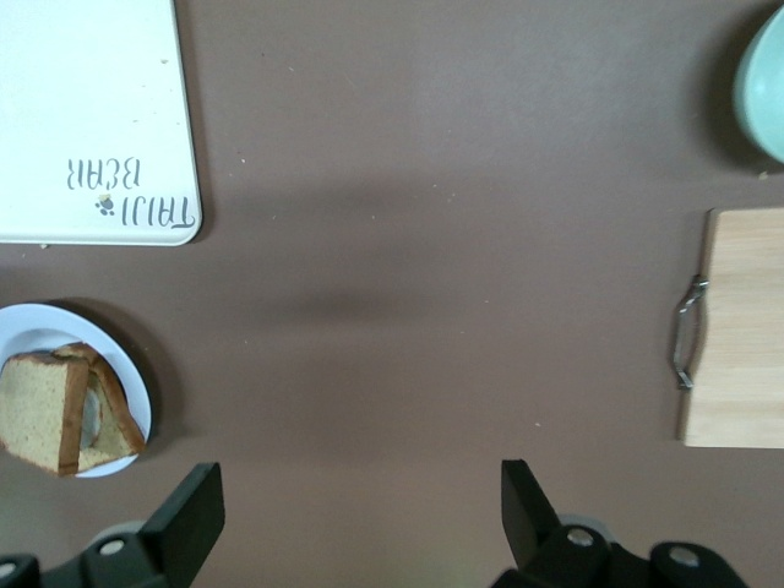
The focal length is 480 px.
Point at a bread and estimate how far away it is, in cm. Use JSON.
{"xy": [42, 386], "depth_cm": 48.9}
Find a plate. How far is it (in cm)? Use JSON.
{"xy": [31, 327], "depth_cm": 50.6}
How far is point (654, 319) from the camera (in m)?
0.45
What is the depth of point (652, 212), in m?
0.42
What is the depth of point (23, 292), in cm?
53.0
